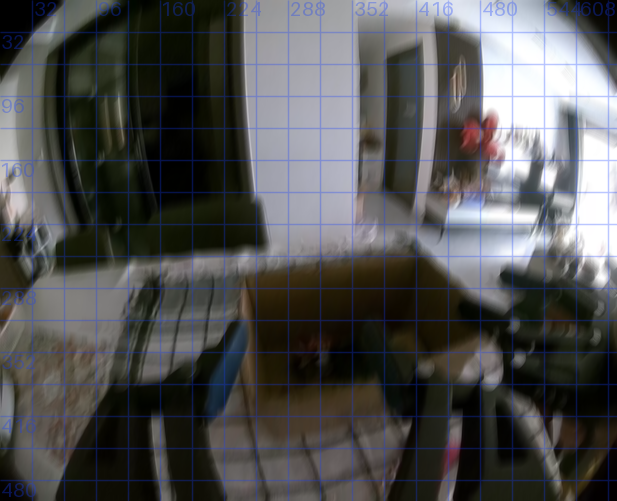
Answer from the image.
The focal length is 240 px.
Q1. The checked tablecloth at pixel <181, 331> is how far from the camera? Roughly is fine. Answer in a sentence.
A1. The checked tablecloth at pixel <181, 331> lies at roughly 14 inches from the camera.

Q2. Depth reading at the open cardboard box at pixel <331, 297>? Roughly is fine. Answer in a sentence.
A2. In this image, the depth of the open cardboard box at pixel <331, 297> is roughly 11 inches.

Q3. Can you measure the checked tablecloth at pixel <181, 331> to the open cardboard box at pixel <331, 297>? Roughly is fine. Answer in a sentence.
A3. A string stretched from the checked tablecloth at pixel <181, 331> to the open cardboard box at pixel <331, 297> would measure 11 inches.

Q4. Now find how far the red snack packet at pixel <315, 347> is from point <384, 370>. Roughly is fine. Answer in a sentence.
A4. The red snack packet at pixel <315, 347> lies at a distance from point <384, 370> of about 9 inches.

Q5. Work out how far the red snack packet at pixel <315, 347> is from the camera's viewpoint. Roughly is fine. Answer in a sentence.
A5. Measured from the camera, the red snack packet at pixel <315, 347> is 12 inches away.

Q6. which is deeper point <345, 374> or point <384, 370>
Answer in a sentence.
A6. Measured from the camera, the farther of point <345, 374> and point <384, 370> is point <345, 374>.

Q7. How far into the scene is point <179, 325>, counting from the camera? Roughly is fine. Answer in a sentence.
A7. The camera is separated from point <179, 325> by 15 inches.

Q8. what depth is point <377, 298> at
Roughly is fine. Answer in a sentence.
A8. From the viewpoint of this photo, point <377, 298> is 12 inches away.

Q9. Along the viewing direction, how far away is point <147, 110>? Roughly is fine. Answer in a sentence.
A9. The camera is separated from point <147, 110> by 38 inches.

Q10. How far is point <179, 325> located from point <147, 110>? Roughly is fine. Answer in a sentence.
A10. distance from point <179, 325> to point <147, 110> is roughly 54 inches

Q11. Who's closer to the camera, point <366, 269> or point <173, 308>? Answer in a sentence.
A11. Of the two, point <366, 269> and point <173, 308>, the one nearest the camera is point <366, 269>.

